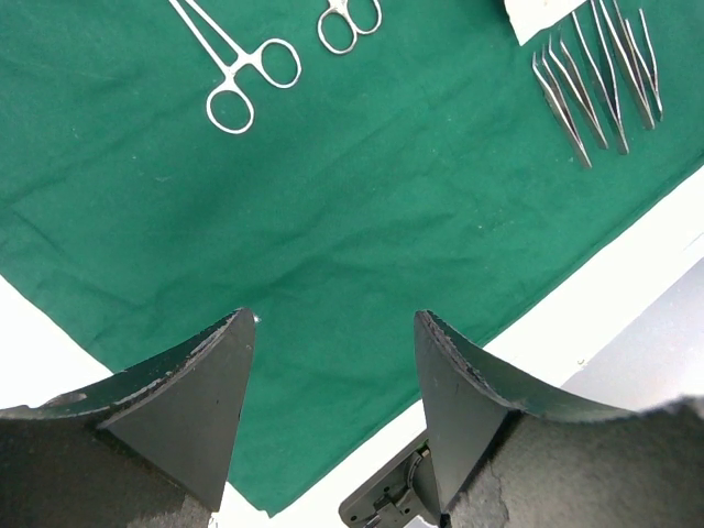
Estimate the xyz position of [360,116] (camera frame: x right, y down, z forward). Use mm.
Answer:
(8, -110, 310)

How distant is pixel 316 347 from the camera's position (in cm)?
34.4

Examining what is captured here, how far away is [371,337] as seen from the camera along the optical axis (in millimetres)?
359

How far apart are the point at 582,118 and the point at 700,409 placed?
0.411 meters

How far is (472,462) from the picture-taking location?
80mm

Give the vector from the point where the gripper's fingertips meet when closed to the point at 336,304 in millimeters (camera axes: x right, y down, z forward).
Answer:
(-6, 11, 192)

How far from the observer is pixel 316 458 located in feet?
1.206

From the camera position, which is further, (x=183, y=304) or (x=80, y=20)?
(x=183, y=304)

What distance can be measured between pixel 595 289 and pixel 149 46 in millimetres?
441

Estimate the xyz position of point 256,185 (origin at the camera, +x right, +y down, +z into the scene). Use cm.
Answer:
(-6.4, -5.7, 29.7)

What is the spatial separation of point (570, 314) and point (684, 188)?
18.0cm

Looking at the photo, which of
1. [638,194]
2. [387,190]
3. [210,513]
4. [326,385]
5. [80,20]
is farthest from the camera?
[638,194]

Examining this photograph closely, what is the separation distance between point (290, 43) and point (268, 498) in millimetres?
353

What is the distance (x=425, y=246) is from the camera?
355 mm

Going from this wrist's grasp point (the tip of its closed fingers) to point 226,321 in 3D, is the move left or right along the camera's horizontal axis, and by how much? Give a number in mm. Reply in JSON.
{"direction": "left", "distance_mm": 31}

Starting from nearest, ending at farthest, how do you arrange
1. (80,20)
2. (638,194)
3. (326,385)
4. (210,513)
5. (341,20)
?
(210,513)
(80,20)
(341,20)
(326,385)
(638,194)

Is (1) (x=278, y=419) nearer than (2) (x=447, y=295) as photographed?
Yes

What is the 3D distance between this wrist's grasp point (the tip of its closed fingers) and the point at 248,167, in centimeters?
17.9

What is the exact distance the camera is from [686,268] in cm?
48.1

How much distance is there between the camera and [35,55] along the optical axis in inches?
9.44

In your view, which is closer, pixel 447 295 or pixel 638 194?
pixel 447 295

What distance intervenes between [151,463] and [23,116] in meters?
0.259

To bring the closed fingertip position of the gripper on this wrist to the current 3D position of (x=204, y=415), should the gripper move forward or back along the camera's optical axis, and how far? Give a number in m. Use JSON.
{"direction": "back", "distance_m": 0.051}

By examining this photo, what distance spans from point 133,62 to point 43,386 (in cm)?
21.6

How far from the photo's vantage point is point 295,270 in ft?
1.055

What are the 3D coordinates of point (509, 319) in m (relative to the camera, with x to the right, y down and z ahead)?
(0.150, 0.047, 0.404)

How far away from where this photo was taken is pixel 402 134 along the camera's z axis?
0.323 m
